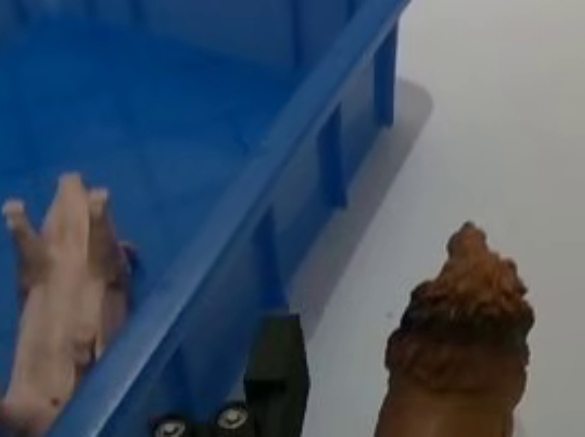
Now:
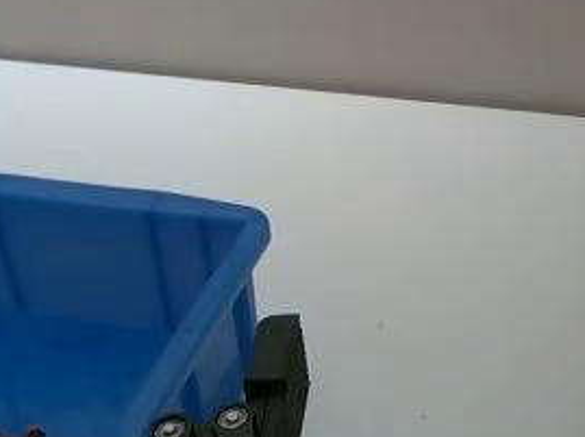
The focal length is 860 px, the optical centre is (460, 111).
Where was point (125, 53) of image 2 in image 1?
out of view
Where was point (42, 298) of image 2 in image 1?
[161, 18]
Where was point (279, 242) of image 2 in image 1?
[411, 1]
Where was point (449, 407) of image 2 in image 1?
out of view
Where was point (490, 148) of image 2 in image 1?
out of view
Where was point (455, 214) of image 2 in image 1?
out of view
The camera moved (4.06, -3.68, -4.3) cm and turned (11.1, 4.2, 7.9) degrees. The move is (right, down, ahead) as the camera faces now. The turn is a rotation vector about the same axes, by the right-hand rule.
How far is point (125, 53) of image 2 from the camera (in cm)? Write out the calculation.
Match in image 1: out of view, so can't triangulate
Estimated depth ≈ 62.2 cm
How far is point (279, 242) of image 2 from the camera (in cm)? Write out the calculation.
Match in image 1: (411, 1)
Lens distortion: small
With the camera's turn undone = (411, 1) rotated by (-11.1, -4.2, -7.9) degrees = (345, 180)
Shift in x = 345 - 279 = 66 px
Pixels from centre = 345 - 460 = -115 px
Depth = (focal length * move right - pixels from centre * move ahead) / shift = (860 * 4.06 - (-115) * (-4.3)) / 66 = (3491.6 - 494.5) / 66 = 2997.1 / 66 = 45.4 cm
